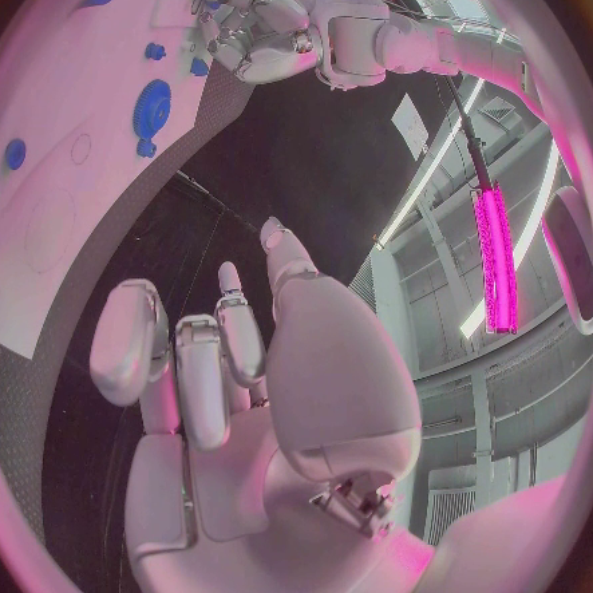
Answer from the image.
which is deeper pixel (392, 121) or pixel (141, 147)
Pixel (392, 121)
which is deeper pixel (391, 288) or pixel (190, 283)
Pixel (391, 288)
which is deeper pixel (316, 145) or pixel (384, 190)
Pixel (384, 190)
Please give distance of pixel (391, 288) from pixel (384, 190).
162.8 centimetres
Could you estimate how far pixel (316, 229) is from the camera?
107.3 centimetres
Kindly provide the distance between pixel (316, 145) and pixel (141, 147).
90.2 centimetres
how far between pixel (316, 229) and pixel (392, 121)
74.2 centimetres
